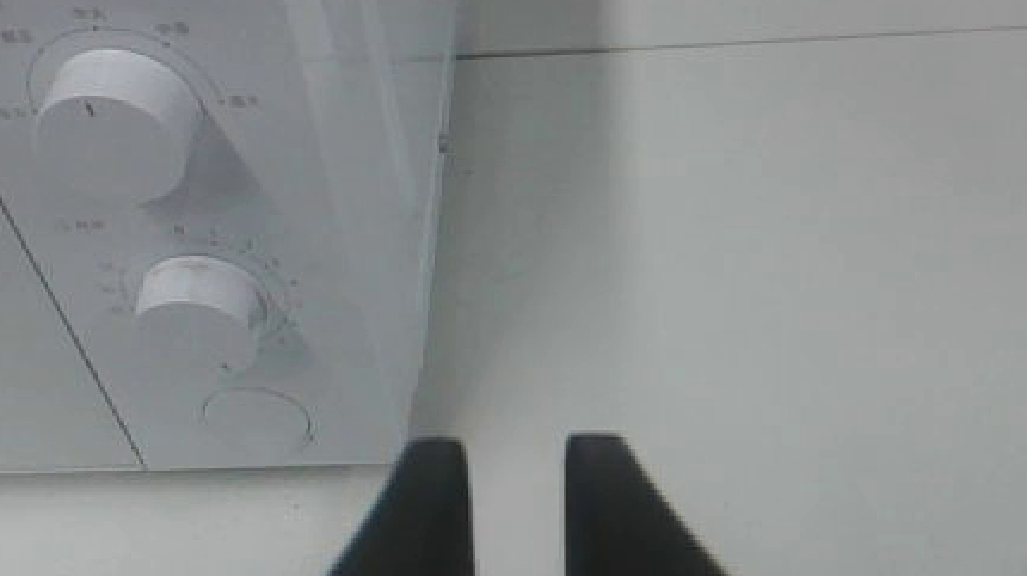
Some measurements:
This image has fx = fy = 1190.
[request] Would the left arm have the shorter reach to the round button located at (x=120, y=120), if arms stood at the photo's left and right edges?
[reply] yes
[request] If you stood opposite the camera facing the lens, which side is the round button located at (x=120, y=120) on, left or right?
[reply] right
